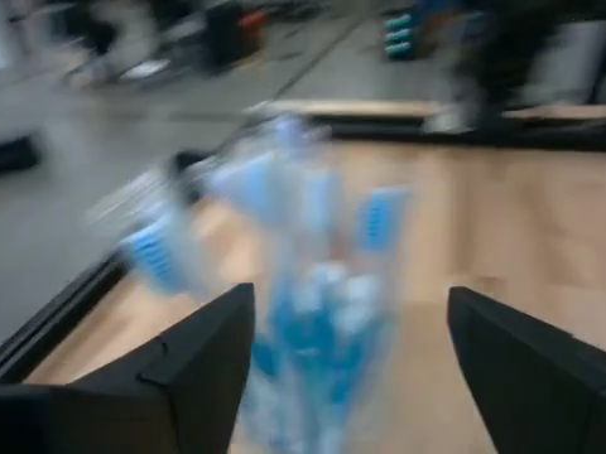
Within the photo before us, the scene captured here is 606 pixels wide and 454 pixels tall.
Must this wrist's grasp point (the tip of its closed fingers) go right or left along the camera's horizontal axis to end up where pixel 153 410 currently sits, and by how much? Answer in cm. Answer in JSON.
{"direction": "left", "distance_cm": 3.4}

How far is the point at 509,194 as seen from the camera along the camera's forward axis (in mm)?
498

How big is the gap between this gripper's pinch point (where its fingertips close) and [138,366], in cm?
5.9

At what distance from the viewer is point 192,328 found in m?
0.08

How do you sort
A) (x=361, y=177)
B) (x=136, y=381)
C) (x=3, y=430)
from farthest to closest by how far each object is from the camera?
1. (x=361, y=177)
2. (x=136, y=381)
3. (x=3, y=430)

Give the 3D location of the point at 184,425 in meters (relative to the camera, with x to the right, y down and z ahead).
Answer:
(-0.019, 0.032, 0.065)

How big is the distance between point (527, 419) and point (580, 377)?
0.02m

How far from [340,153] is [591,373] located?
598 millimetres

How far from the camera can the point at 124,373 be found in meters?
0.06

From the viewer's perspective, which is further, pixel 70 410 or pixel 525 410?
pixel 525 410

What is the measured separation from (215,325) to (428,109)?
0.63 metres

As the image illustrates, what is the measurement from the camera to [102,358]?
35.4cm

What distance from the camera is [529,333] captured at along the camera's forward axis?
76 mm

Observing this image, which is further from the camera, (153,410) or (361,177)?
(361,177)

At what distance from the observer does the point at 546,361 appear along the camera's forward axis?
0.218ft

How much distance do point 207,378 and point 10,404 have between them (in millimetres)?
40

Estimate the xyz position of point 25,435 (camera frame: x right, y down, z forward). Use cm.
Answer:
(-2.5, 1.9, 3.7)

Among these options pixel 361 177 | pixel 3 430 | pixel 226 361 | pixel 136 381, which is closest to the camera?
pixel 3 430

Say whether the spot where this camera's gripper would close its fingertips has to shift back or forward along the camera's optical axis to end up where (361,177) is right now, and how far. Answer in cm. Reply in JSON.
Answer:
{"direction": "forward", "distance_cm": 46.0}

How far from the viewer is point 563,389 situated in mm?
63

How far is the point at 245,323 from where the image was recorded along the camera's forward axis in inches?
3.77

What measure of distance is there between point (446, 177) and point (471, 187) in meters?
0.04

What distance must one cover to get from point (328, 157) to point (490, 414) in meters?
0.57

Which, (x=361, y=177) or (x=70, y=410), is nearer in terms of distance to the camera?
(x=70, y=410)

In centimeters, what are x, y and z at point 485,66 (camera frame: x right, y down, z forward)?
(15.4, -13.6, 34.0)

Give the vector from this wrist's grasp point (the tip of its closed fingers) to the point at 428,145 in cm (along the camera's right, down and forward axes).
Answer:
(18.1, -14.6, 51.7)

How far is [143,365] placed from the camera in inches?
2.58
